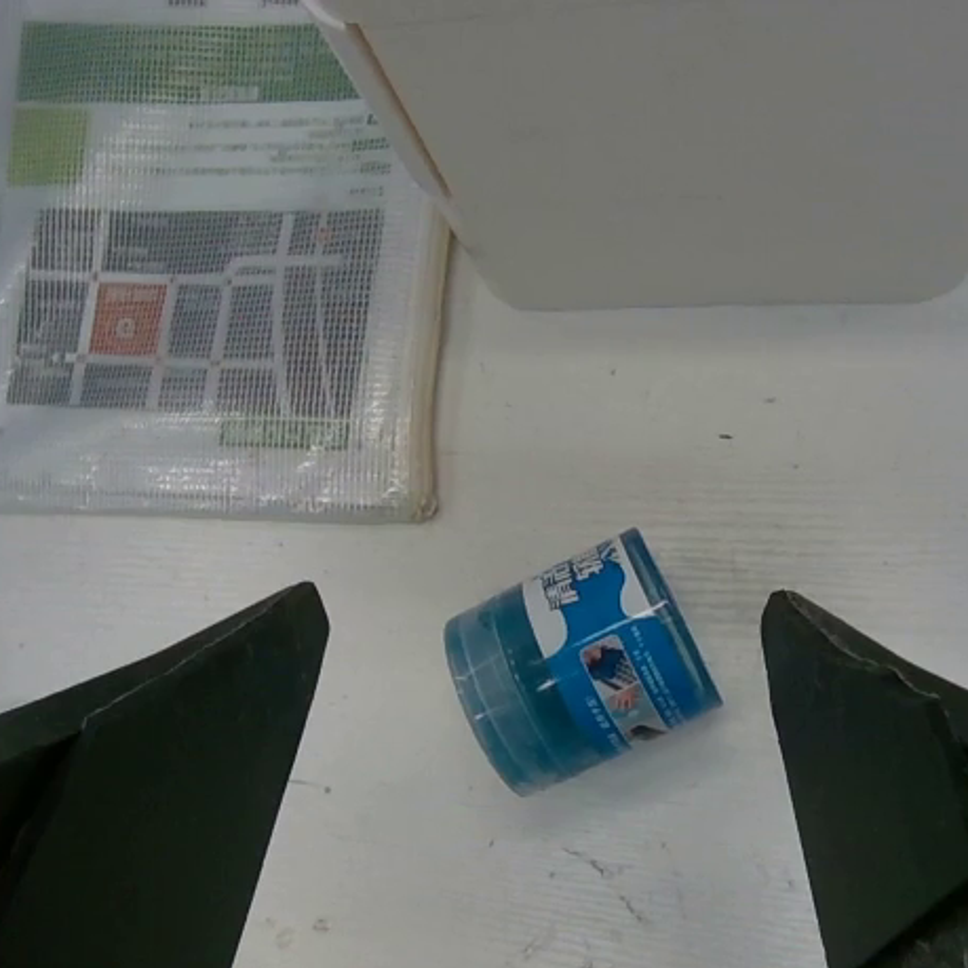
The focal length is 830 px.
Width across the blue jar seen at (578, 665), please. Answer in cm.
about 6.9 cm

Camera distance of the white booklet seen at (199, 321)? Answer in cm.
about 35.3 cm

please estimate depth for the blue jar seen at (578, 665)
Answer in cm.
about 23.9 cm

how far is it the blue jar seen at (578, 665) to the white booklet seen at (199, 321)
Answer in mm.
about 236 mm

